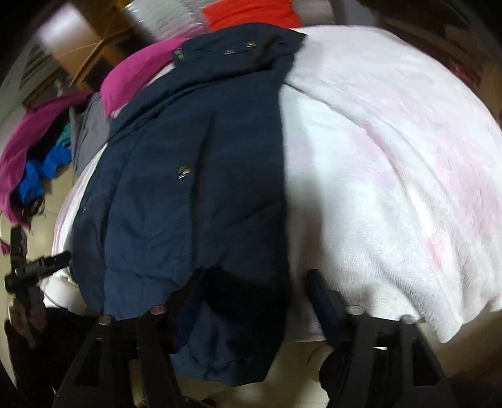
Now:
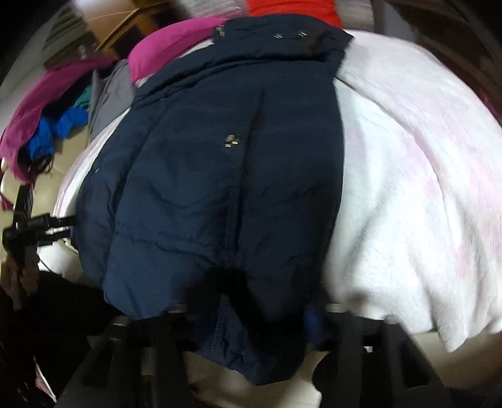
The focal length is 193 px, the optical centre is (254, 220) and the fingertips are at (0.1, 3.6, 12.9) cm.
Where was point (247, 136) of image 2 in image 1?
[195, 166]
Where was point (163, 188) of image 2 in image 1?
[135, 223]
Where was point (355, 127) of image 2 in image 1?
[300, 134]
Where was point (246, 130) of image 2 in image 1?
[194, 159]
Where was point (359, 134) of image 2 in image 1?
[304, 141]
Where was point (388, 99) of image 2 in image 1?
[335, 95]
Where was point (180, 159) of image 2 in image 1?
[145, 195]
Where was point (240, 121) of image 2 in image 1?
[190, 151]
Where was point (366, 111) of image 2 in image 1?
[313, 114]
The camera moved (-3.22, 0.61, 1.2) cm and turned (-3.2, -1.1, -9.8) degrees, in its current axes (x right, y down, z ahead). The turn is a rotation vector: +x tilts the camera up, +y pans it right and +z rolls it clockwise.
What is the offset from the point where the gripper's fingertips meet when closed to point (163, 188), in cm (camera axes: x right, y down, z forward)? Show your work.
Same point in image 1: (135, 223)
Lens distortion: too large to triangulate
Depth ≈ 14.0 cm
Right of the camera ≈ -7.2 cm
Down from the camera ≈ -2.6 cm
Offset = (right, down, depth) - fingertips = (-7.2, -2.6, 14.0) - (0.1, 3.6, 12.9) = (-7.3, -6.2, 1.1) cm
Between the fingers? no
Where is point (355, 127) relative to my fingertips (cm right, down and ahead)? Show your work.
Same point in image 1: (300, 134)
Lens distortion: too large to triangulate
Depth ≈ 14.1 cm
Right of the camera ≈ 9.0 cm
Down from the camera ≈ -8.4 cm
Offset = (right, down, depth) - fingertips = (9.0, -8.4, 14.1) - (0.1, 3.6, 12.9) = (8.9, -12.0, 1.2) cm
Between the fingers? no
